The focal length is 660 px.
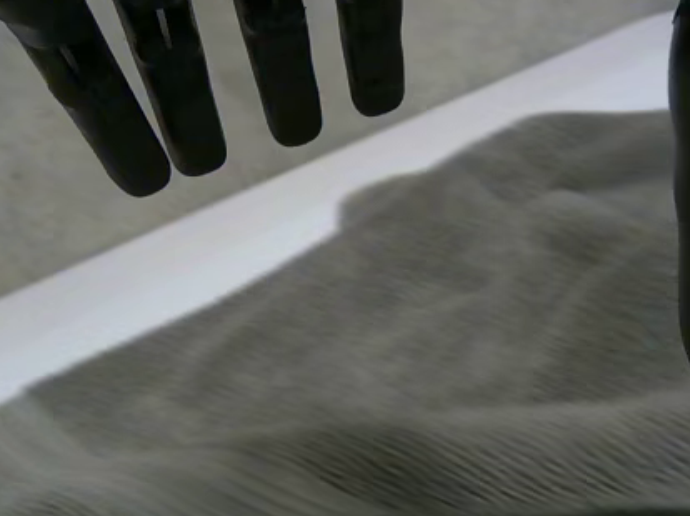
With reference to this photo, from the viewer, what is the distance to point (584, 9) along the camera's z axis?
2.877 ft

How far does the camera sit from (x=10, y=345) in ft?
1.74

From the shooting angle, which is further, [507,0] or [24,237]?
[507,0]

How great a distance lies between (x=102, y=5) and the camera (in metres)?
0.63

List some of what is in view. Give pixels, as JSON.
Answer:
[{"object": "towel", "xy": [390, 396]}]

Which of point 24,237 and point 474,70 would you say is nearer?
point 24,237

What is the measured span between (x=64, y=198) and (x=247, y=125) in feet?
0.66

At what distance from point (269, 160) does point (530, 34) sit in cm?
38.7

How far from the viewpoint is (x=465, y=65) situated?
0.82 meters

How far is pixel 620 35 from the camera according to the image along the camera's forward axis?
2.844 feet

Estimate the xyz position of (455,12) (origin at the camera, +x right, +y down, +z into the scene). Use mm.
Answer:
(133, -293, 796)

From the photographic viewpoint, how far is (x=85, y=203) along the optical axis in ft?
2.19

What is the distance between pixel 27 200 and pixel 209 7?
260 millimetres

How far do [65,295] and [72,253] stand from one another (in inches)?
3.29

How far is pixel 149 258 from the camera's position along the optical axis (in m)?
0.62

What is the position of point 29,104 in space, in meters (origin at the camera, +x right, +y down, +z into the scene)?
(-0.291, -0.142, 0.626)

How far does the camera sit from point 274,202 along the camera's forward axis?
2.173ft
